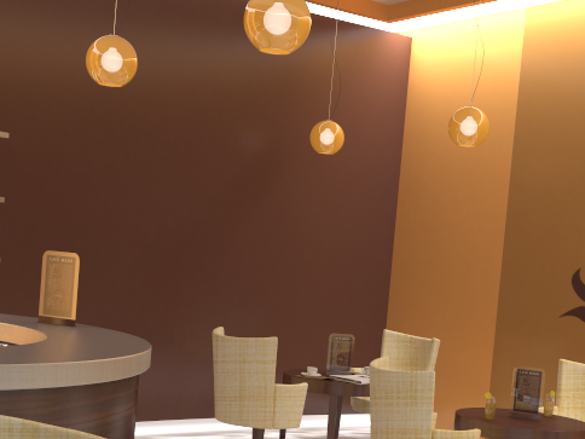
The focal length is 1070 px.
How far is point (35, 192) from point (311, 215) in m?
2.84

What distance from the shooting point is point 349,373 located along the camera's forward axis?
8439 mm

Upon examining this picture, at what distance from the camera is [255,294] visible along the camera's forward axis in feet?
31.6

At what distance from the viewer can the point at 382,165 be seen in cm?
1046

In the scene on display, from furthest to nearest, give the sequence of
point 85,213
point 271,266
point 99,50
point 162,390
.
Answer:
point 271,266
point 162,390
point 85,213
point 99,50

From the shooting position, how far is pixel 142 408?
29.2 feet

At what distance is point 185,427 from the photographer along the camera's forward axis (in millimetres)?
9331

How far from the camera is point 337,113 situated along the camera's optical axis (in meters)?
10.1

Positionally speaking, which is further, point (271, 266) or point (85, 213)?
point (271, 266)

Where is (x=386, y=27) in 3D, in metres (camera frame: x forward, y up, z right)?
(10.63, 1.86, 0.91)

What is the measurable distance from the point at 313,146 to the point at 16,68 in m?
2.66

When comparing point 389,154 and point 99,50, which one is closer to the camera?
point 99,50

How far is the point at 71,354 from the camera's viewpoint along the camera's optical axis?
4612mm

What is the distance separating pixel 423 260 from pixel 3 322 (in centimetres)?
509

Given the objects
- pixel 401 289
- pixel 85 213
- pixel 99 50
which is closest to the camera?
pixel 99 50

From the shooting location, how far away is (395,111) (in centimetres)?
1053

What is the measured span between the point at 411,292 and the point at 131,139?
3166 mm

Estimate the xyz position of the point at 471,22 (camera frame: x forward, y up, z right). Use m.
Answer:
(9.91, 1.78, 1.63)

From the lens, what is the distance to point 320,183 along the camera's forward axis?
1005 centimetres

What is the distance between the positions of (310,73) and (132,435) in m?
5.45

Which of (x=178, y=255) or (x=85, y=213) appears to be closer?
(x=85, y=213)

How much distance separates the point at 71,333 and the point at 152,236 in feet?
10.9

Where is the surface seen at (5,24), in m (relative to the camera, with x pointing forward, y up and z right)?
(7.80, 1.37, -2.04)
